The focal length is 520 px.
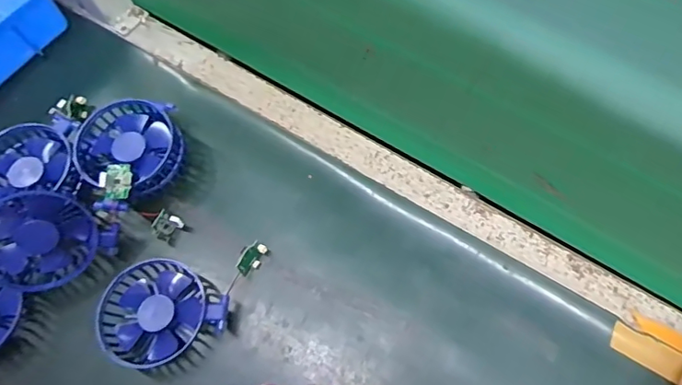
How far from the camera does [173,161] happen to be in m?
0.529

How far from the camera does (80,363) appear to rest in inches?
19.46

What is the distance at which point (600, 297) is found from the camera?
1.509ft

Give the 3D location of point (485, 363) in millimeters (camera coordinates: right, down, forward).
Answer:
(127, 149, 456)

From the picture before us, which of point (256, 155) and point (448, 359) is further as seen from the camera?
point (256, 155)

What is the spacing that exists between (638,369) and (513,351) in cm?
10.7

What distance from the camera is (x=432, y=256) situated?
492 millimetres

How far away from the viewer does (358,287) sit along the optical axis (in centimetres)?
49.5

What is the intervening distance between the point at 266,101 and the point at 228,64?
7.2 centimetres

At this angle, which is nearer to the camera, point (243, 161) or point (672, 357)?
point (672, 357)

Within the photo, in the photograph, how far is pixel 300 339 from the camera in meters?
0.489

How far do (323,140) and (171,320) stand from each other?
222 millimetres

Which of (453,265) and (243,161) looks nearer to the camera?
(453,265)

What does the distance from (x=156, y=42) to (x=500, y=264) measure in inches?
18.01

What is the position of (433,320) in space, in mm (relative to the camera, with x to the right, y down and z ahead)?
(85, 114, 473)

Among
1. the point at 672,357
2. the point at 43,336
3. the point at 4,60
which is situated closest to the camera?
the point at 672,357

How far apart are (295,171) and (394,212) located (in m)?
0.111

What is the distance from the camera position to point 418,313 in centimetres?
47.7

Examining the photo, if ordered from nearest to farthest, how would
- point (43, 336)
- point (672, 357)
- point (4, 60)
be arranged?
point (672, 357)
point (43, 336)
point (4, 60)

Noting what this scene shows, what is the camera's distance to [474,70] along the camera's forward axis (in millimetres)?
766

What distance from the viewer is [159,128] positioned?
52.5 cm

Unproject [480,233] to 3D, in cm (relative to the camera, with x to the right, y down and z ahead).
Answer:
(13.5, 3.9, 49.4)

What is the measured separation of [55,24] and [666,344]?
0.718 m
